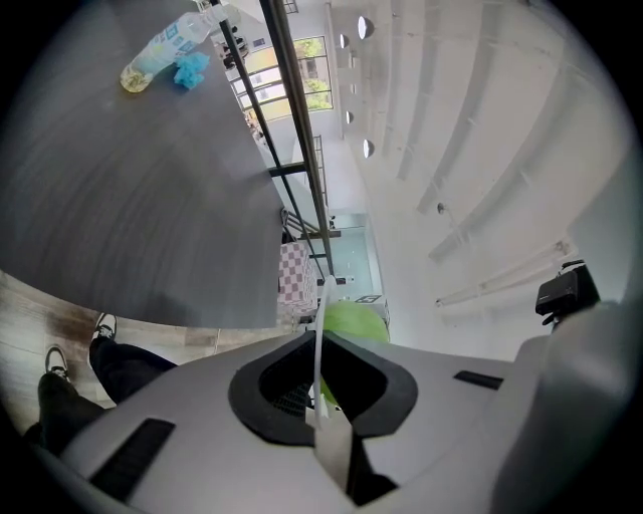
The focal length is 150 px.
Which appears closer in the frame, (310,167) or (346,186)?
(310,167)

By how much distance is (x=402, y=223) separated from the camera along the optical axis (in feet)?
10.225

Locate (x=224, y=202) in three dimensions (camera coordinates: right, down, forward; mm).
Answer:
(-295, -170, 410)

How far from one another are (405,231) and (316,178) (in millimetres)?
2831

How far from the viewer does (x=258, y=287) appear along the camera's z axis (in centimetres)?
59.2

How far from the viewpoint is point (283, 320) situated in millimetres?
2256

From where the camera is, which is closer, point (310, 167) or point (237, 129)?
point (237, 129)

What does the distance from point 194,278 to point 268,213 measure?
0.552 m

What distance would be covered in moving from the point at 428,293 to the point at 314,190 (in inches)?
117.03

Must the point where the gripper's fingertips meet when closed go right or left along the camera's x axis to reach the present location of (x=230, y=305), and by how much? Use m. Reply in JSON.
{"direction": "left", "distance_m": 0.276}

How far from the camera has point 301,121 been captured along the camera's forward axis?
0.600 metres

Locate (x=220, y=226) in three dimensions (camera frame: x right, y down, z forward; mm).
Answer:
(-291, -90, 394)

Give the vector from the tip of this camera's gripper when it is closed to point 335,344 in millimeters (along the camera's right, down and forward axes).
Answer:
(1, -1, -27)

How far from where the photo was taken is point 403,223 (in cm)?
309.7

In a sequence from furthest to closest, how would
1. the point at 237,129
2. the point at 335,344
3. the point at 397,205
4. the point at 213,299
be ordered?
the point at 397,205
the point at 237,129
the point at 213,299
the point at 335,344

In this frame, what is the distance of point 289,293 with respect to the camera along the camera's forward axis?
1229mm

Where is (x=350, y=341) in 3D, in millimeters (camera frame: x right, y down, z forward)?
(18, 52, 84)

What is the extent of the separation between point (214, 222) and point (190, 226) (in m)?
0.088

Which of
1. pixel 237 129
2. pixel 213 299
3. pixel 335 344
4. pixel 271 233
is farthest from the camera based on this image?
pixel 271 233

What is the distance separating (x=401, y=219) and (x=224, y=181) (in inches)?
138.00

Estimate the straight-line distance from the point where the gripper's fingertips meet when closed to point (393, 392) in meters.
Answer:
0.070

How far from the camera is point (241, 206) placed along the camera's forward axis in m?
0.509

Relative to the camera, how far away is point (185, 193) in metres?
0.264

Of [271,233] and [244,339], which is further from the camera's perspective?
[244,339]

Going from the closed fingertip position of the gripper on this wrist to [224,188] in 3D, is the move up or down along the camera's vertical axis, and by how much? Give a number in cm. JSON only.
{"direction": "up", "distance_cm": 27.1}

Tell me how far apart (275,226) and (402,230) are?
309.8 cm

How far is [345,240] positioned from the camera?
371.0 centimetres
